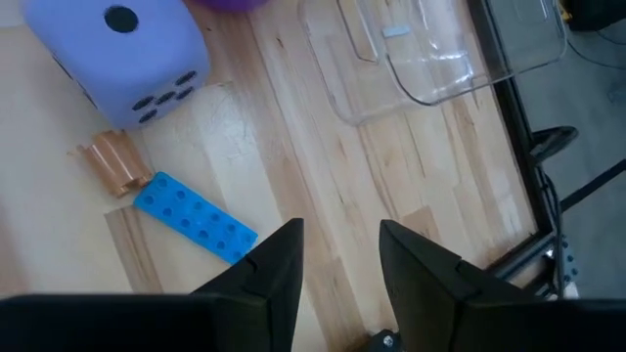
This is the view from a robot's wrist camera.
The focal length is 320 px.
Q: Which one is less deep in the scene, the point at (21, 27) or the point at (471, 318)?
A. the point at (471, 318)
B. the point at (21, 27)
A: A. the point at (471, 318)
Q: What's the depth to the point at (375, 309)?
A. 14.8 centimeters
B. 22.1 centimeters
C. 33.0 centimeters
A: C. 33.0 centimeters
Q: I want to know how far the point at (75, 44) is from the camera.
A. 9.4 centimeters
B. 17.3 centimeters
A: B. 17.3 centimeters
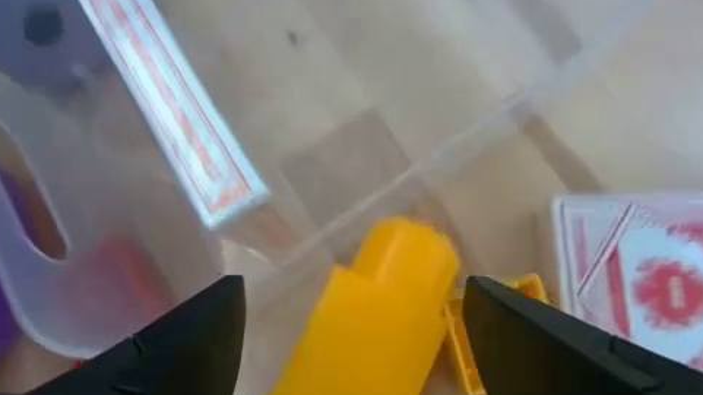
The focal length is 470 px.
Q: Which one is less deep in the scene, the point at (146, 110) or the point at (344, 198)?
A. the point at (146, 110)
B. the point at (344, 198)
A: A. the point at (146, 110)
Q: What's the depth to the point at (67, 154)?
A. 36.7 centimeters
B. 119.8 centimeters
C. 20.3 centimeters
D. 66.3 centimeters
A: C. 20.3 centimeters
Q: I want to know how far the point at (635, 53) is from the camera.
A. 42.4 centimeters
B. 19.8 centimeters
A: B. 19.8 centimeters
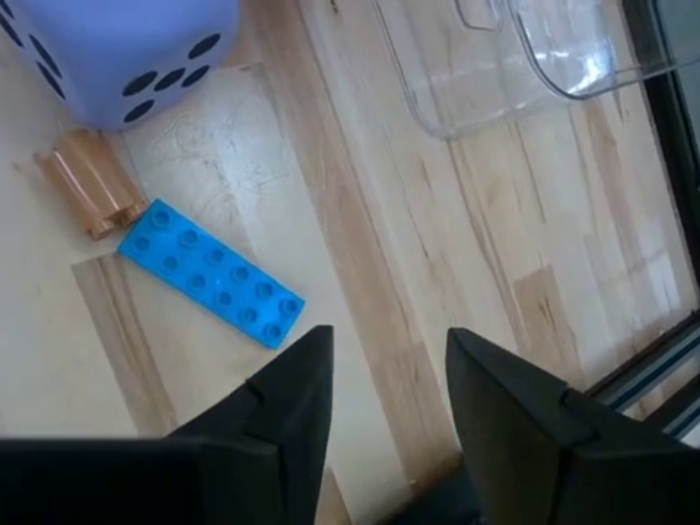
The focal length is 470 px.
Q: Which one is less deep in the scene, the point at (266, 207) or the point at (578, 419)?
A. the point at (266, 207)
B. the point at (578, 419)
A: B. the point at (578, 419)
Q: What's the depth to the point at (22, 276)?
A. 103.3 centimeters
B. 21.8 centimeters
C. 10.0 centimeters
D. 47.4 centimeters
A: B. 21.8 centimeters
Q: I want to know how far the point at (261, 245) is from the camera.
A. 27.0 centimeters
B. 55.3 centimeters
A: A. 27.0 centimeters
